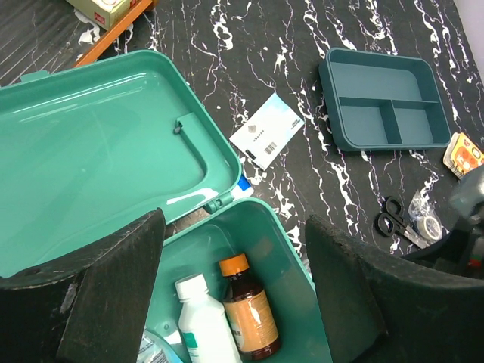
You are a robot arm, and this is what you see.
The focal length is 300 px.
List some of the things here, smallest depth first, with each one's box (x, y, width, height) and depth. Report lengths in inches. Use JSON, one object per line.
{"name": "green plastic box", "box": [0, 51, 332, 312], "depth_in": 9.5}
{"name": "white plastic bottle", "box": [175, 274, 66, 89], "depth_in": 10.6}
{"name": "brown medicine bottle", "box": [219, 253, 62, 108], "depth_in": 11.2}
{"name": "black scissors", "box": [375, 197, 54, 52], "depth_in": 16.6}
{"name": "dark green divided tray", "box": [319, 48, 132, 103], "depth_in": 17.6}

